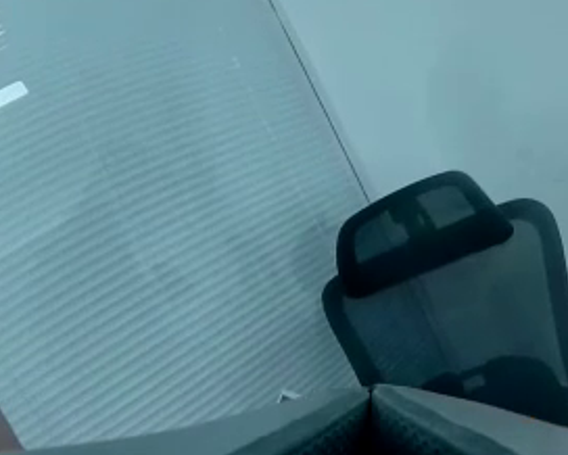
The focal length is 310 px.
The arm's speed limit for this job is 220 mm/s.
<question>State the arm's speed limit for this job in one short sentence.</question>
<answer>The arm's speed limit is 220 mm/s.</answer>
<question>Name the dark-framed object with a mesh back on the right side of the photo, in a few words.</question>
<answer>an office chair</answer>
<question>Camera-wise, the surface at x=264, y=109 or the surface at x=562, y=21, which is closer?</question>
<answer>surface at x=562, y=21</answer>
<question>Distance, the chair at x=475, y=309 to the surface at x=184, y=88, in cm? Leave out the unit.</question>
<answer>78.6</answer>
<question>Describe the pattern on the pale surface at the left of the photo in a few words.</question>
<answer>fine parallel stripes</answer>
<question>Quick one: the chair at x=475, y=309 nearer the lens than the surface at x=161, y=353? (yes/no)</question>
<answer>Yes.</answer>
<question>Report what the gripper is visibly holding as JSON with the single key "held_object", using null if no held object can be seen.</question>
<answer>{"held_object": null}</answer>
